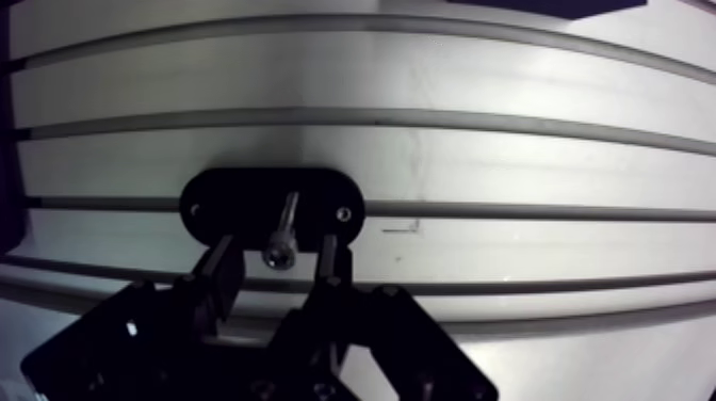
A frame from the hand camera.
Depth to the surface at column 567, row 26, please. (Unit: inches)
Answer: About 7.4 in
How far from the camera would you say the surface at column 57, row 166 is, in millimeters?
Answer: About 221 mm
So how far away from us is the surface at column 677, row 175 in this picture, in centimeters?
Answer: About 21.0 cm
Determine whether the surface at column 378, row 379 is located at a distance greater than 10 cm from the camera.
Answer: Yes
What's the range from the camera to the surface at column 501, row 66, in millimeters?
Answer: About 197 mm
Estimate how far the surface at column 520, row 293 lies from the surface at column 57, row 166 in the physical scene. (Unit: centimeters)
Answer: About 31.8 cm
